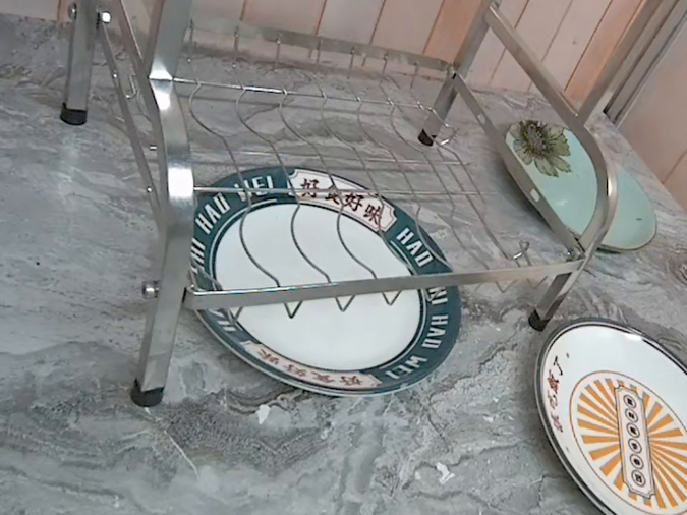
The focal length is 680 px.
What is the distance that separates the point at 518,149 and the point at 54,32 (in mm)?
431

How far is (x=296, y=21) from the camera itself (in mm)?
737

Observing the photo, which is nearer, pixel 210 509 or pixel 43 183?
pixel 210 509

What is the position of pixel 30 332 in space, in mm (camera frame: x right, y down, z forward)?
(-163, 38, 435)

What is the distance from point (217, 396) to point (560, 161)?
0.496 metres

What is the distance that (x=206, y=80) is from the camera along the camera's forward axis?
65.0 cm

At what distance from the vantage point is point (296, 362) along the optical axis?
1.485 ft

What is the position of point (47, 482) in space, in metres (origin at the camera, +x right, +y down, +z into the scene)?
(-0.135, 0.102, 0.382)

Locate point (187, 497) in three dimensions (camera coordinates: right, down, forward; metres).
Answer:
(-0.075, 0.117, 0.392)

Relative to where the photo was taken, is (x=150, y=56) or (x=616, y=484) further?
(x=616, y=484)

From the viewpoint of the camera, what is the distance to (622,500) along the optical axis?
46.0 centimetres

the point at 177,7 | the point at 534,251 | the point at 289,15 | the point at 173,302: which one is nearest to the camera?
the point at 177,7

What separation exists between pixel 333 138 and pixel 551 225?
8.55 inches

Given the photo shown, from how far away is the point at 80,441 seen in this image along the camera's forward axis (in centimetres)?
40.0

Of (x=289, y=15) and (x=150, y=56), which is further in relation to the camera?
(x=289, y=15)

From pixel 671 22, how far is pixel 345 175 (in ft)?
1.881

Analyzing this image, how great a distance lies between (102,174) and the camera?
53.4cm

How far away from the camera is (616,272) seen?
2.193 ft

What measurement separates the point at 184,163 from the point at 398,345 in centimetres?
21.0

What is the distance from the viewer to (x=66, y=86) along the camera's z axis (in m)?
0.541

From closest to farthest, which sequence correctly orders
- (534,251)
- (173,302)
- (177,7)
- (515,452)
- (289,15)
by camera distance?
1. (177,7)
2. (173,302)
3. (515,452)
4. (534,251)
5. (289,15)

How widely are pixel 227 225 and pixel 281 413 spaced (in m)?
0.140

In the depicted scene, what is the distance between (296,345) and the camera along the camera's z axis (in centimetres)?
47.0
